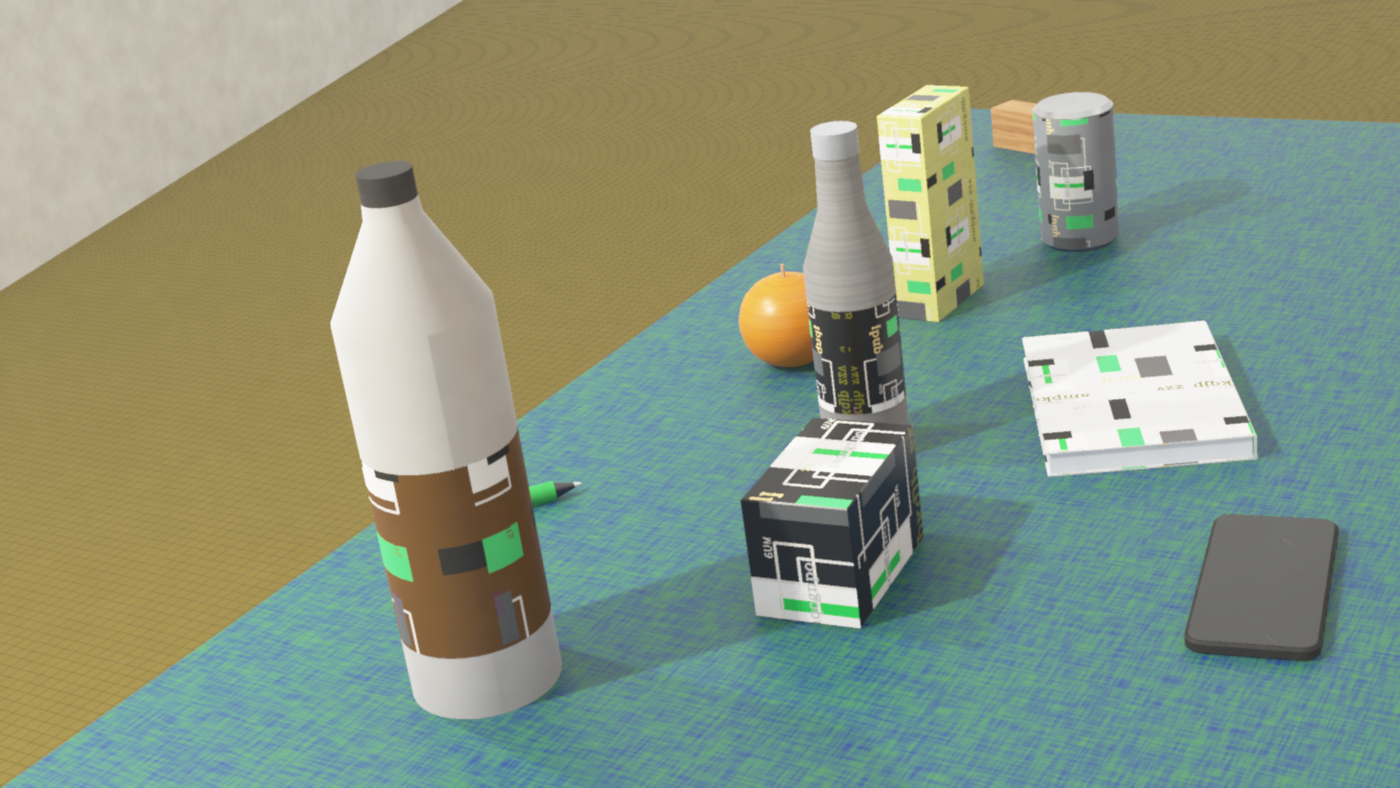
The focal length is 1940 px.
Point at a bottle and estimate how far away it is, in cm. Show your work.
Position in the image: (851, 291)
Opposite edges: (805, 279), (893, 270)
Size in pixels = √((893 - 805)² + (279 - 270)²) = 88 px
Actual size ≈ 5.8 cm
Depth = focal length × actual size / size in pixels = 1940 × 5.8 / 88 = 127.9 cm
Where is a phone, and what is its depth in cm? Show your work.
Position in the image: (1263, 588)
Opposite edges: (1199, 577), (1329, 595)
Size in pixels = √((1329 - 1199)² + (595 - 577)²) = 131 px
Actual size ≈ 7.2 cm
Depth = focal length × actual size / size in pixels = 1940 × 7.2 / 131 = 106.6 cm
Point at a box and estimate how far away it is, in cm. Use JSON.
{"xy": [833, 521], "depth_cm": 110.4}
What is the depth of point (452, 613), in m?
1.067
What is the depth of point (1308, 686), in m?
1.017
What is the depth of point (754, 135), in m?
4.405
